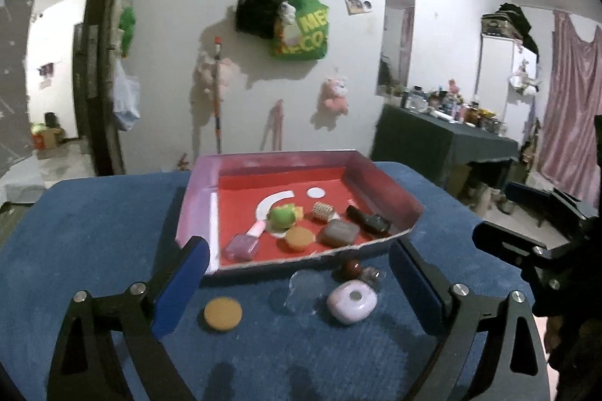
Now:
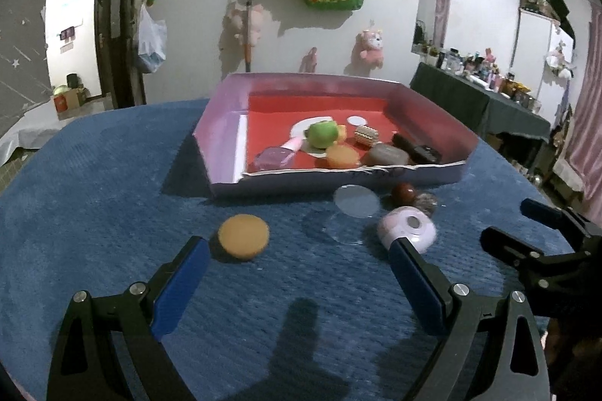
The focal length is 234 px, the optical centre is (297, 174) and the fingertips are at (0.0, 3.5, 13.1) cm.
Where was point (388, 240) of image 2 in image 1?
[335, 311]
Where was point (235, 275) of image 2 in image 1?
[220, 342]
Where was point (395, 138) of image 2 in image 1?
[349, 210]
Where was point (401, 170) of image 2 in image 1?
[347, 251]
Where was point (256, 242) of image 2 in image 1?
[233, 319]
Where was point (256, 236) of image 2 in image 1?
[232, 315]
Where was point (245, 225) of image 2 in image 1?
[223, 306]
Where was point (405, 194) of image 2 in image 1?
[351, 269]
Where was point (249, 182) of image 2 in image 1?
[223, 273]
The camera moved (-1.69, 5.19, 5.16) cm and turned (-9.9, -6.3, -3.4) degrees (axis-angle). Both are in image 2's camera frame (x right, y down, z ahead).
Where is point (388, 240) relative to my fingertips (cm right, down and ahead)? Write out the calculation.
Match in image 1: (335, 311)
Lens distortion: too large to triangulate
Depth by eye ≈ 16.7 cm
Right of the camera ≈ 7.1 cm
Down from the camera ≈ 5.1 cm
From the fingertips = (right, down, depth) − fingertips = (7.1, 5.1, 16.7) − (0.0, 3.5, 13.1) = (7.1, 1.6, 3.6) cm
Between the fingers? no
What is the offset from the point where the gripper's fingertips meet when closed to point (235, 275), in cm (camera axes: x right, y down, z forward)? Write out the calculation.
Match in image 1: (220, 342)
Lens distortion: too large to triangulate
Depth by eye ≈ 15.1 cm
Right of the camera ≈ -4.4 cm
Down from the camera ≈ 7.2 cm
From the fingertips = (right, down, depth) − fingertips = (-4.4, 7.2, 15.1) − (0.0, 3.5, 13.1) = (-4.4, 3.7, 2.0) cm
Between the fingers? no
